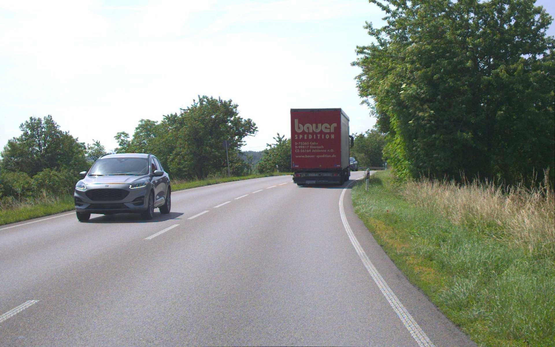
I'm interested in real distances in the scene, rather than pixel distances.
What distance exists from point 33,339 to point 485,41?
27.0 meters

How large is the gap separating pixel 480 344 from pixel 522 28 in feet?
95.6

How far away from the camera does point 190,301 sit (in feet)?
34.1

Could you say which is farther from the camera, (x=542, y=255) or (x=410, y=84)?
(x=410, y=84)

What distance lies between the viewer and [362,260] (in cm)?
1461

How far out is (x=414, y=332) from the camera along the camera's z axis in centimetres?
862

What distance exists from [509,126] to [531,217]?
60.5 feet

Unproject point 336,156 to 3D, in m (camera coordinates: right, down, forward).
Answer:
(2.99, -0.64, 48.98)

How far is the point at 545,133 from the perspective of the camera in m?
34.2

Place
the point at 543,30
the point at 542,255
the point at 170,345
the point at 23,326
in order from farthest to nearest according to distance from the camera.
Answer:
the point at 543,30
the point at 542,255
the point at 23,326
the point at 170,345

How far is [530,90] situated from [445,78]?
3.02 m

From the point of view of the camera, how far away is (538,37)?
3468 cm

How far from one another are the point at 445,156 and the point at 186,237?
687 inches

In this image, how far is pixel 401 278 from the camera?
40.8ft

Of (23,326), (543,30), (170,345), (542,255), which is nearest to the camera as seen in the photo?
(170,345)

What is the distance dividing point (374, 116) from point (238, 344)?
41.3m

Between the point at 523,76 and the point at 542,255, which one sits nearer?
the point at 542,255

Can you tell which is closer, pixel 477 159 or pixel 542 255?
pixel 542 255

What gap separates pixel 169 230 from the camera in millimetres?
20084

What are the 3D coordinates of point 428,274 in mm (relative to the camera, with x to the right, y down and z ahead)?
(1974, 1340, 12775)

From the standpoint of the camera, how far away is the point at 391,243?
17.4 m

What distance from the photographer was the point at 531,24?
116 feet

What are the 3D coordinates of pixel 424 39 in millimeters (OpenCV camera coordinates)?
(5269, -4585, 35106)
